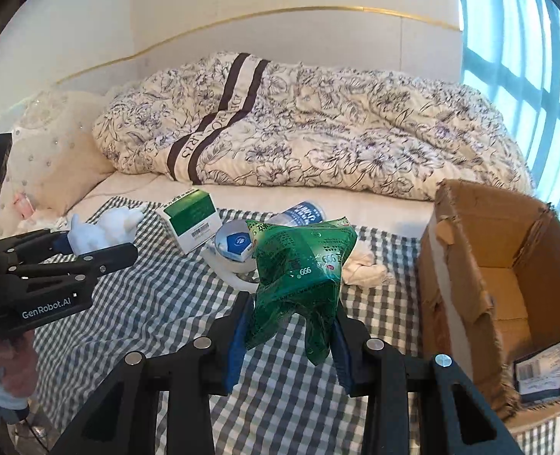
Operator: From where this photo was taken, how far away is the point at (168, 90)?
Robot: 0.749 meters
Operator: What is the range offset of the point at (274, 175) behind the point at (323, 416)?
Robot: 0.328 meters
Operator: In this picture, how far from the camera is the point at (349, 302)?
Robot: 0.279 meters
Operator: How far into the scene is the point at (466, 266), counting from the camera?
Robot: 0.141 meters
